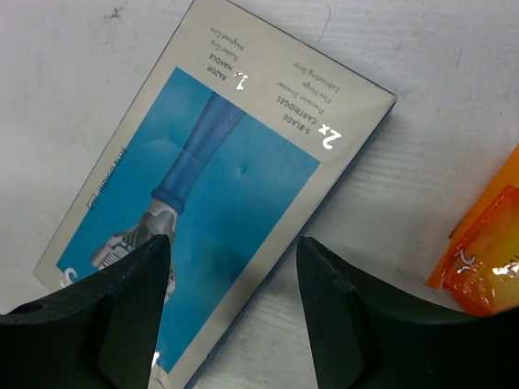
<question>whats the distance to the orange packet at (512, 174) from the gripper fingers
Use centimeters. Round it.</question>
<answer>12cm.</answer>
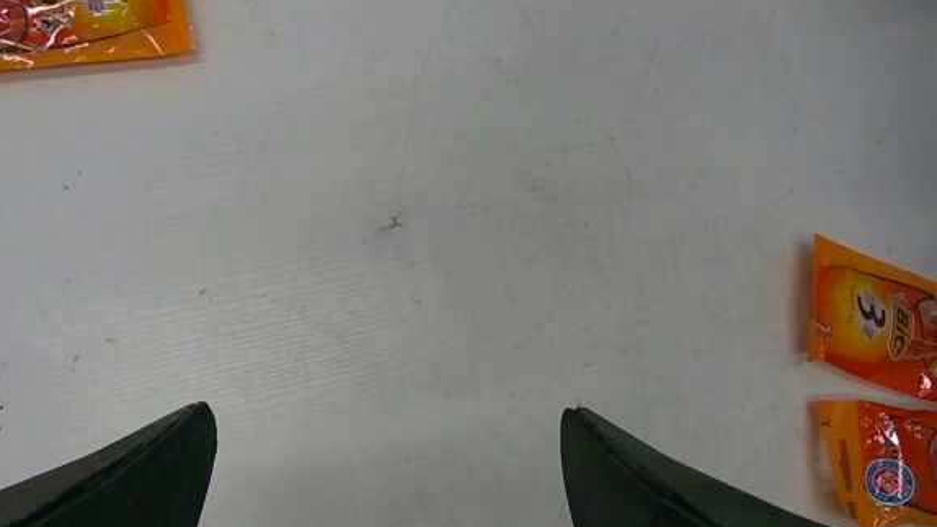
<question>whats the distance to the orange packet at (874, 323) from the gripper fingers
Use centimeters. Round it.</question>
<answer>34cm.</answer>
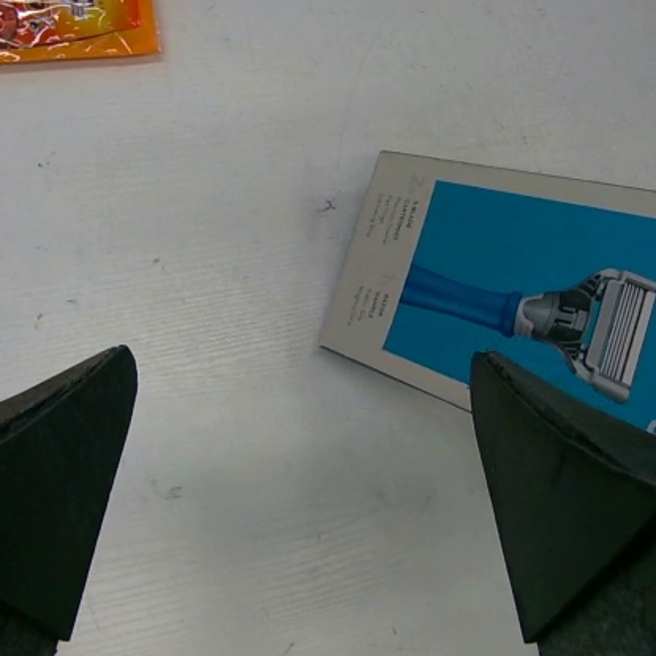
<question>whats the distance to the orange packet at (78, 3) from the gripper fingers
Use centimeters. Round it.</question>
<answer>31cm.</answer>
